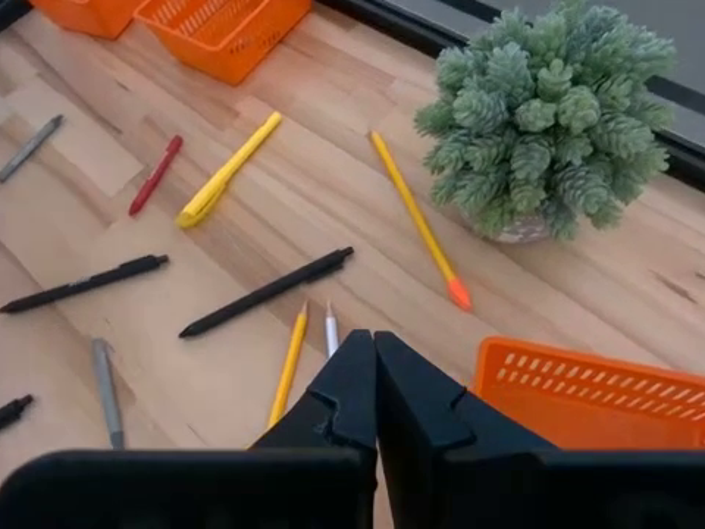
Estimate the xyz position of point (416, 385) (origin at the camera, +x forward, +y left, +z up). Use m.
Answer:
(0.078, -0.010, -0.020)

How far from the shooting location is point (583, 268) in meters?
0.347

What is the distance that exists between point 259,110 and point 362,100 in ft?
0.316

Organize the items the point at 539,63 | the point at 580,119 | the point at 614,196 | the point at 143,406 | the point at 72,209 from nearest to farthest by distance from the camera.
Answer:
the point at 580,119
the point at 539,63
the point at 614,196
the point at 143,406
the point at 72,209

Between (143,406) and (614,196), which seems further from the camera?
(143,406)

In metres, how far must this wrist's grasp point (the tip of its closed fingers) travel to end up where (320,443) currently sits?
0.051

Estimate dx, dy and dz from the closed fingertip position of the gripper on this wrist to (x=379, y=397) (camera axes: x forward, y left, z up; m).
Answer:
(-0.025, 0.001, -0.004)

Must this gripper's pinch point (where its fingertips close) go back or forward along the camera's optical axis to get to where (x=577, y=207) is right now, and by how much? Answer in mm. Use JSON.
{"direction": "forward", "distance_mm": 148}

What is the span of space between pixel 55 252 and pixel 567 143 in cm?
40.0

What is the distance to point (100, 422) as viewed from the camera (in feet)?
1.084

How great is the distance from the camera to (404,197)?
38.2cm

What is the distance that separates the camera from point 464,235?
1.204ft

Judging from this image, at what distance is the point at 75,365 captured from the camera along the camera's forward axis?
1.152 feet

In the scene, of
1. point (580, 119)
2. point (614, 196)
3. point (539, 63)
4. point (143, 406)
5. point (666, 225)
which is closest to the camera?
point (580, 119)

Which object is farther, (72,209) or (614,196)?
(72,209)

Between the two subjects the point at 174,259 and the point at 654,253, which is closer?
the point at 654,253

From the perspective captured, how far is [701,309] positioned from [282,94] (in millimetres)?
375

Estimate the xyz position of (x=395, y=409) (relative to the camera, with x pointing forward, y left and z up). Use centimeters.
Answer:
(8.0, -0.7, -2.4)

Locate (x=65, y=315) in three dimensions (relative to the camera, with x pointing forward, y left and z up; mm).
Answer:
(370, 230, -41)

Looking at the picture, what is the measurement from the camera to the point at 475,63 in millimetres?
289

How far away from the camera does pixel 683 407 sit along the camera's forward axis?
10.98 inches

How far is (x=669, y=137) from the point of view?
0.368 meters

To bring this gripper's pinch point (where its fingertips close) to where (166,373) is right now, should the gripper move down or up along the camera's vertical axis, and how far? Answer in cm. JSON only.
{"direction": "down", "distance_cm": 6.1}

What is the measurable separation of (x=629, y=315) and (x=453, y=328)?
0.118 m

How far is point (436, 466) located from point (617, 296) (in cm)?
32.4

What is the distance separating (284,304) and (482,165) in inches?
6.82

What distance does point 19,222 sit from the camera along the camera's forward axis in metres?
0.415
